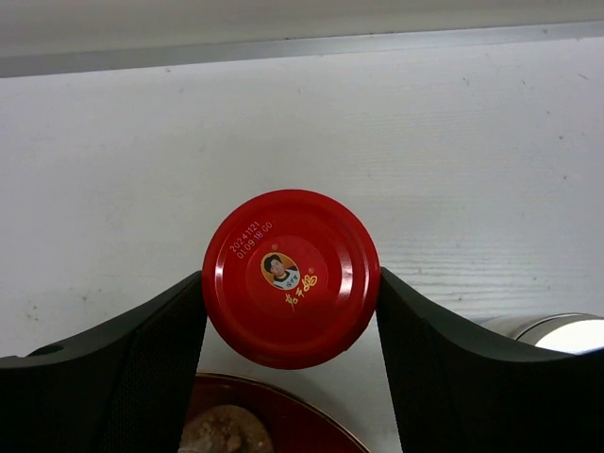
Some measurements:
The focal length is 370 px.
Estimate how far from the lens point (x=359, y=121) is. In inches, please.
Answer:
That's 11.6 in.
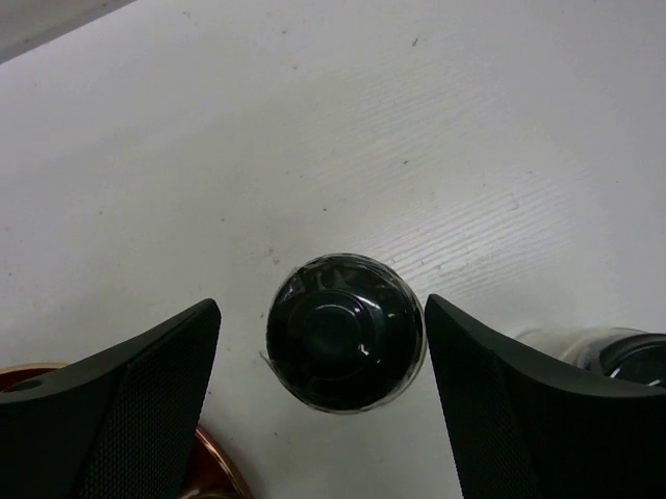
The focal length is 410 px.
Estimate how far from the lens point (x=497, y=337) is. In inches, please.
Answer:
That's 4.0 in.
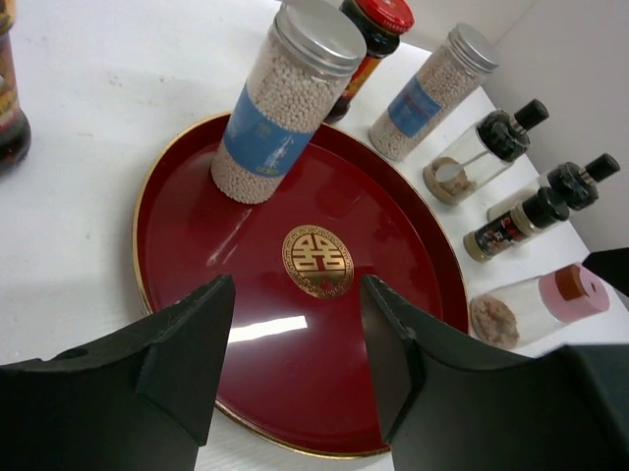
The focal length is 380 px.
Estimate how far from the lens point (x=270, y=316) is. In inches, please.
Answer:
That's 11.2 in.
